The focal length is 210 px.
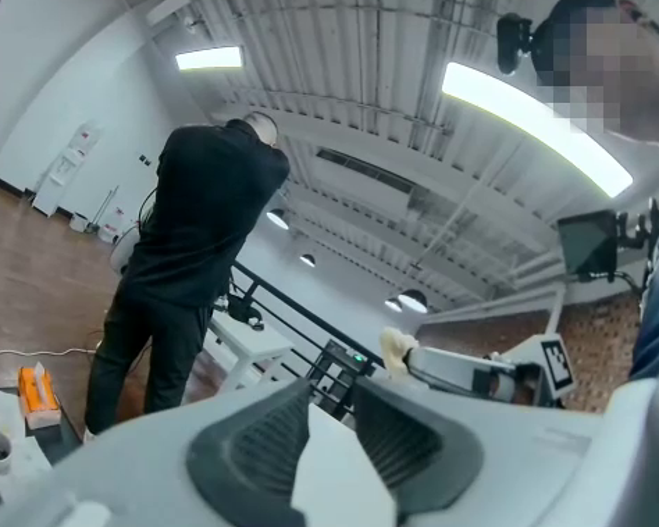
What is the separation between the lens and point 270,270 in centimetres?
540.0

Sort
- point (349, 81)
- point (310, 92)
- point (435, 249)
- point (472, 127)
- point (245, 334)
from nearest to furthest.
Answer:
point (245, 334) < point (472, 127) < point (349, 81) < point (310, 92) < point (435, 249)

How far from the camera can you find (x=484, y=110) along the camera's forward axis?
0.85 m

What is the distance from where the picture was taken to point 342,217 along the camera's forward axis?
3.93 meters

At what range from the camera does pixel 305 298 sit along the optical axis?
16.458 ft

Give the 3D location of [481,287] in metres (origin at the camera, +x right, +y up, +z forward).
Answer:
(2.671, -0.386, 3.230)

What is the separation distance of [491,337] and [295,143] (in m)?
4.20

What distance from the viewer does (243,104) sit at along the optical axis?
8.813 feet

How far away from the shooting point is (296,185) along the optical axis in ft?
13.97

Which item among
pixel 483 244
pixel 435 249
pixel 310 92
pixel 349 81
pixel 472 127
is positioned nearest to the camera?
pixel 472 127

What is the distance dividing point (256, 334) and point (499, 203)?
241.1 centimetres

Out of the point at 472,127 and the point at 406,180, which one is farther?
the point at 406,180

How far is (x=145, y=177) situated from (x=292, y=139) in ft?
7.77

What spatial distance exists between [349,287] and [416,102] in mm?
3943

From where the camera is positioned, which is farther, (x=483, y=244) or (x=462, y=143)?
(x=483, y=244)

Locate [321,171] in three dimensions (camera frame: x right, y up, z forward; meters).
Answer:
(-0.102, 1.293, 2.836)

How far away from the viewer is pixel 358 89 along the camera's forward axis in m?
1.74

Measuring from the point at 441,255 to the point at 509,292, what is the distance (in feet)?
4.31

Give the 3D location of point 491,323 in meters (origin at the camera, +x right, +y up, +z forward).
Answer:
(2.567, -0.912, 2.785)

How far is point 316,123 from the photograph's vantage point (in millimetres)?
2337

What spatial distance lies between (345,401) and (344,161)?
267.3cm

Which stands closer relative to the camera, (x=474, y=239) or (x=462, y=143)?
(x=462, y=143)

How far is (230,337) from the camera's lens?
838mm
